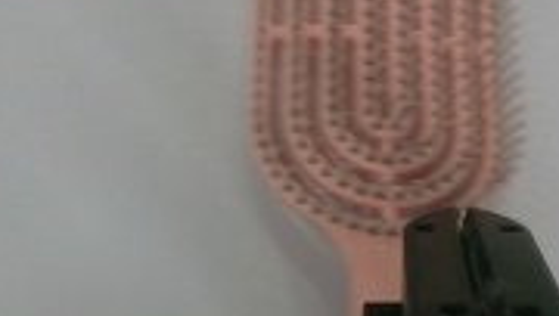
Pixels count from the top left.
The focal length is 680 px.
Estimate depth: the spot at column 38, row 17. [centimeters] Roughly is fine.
20 centimeters.

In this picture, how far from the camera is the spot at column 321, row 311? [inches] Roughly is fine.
7 inches.

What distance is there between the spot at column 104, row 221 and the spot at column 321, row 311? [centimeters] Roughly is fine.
6 centimeters.

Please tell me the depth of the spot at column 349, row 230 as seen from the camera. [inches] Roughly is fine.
7 inches.

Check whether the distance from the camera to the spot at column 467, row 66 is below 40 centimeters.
Yes.

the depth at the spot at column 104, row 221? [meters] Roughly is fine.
0.19 meters.

